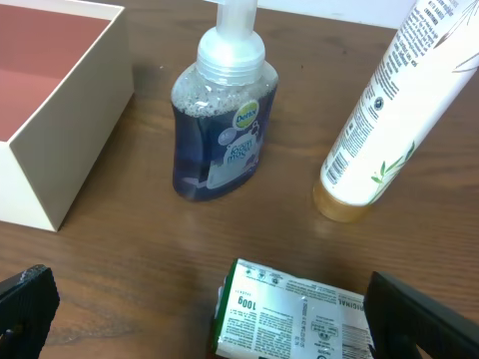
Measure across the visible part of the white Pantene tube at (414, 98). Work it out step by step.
Real span: about 4.4 cm
Edges: (376, 69), (438, 117)
Span in pixels = sqrt((438 - 376)^2 + (117 - 69)^2) = 78 px
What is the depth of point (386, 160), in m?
0.20
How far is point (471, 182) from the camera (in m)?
0.31
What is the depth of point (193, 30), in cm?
47.3
